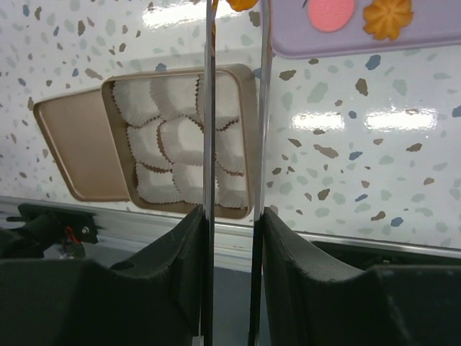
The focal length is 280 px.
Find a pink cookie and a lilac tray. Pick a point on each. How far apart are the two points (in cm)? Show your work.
Pink cookie: at (328, 14), depth ≈ 27.8 cm
Lilac tray: at (434, 27), depth ≈ 26.1 cm
Gap across the image ≈ 9.5 cm
Depth gap = 27.8 - 26.1 = 1.7 cm
Distance = √(gap across the image² + depth gap²) = √(9.5² + 1.7²) = 9.7 cm
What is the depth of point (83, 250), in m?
0.602
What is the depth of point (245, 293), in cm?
48.9
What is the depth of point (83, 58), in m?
0.402
